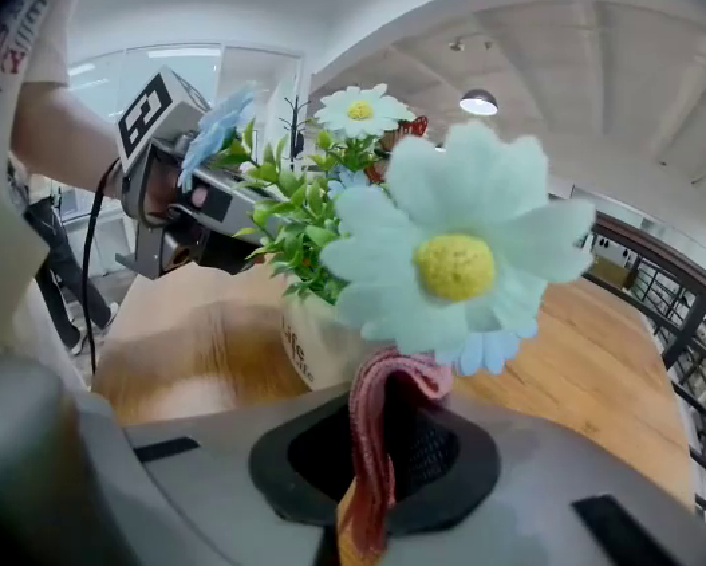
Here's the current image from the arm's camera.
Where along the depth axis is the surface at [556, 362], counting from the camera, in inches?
6.1
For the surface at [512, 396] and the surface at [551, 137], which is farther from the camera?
surface at [551, 137]
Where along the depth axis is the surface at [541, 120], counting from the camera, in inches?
97.4
